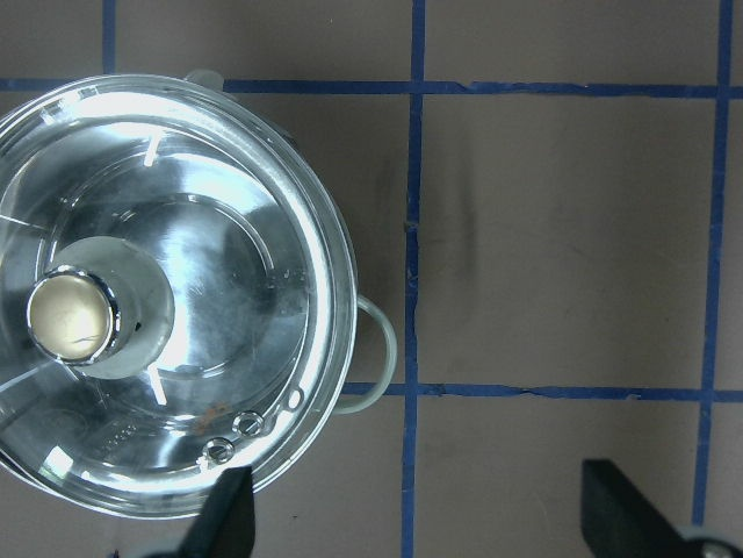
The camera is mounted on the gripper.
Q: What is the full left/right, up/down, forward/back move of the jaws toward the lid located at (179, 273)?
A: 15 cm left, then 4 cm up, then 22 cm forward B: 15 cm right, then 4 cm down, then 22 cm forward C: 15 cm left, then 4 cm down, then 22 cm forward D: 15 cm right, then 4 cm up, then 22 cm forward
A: A: 15 cm left, then 4 cm up, then 22 cm forward
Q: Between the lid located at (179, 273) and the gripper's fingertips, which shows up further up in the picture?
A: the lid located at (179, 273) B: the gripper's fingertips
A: A: the lid located at (179, 273)
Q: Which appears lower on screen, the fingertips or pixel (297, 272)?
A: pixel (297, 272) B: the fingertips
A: B: the fingertips
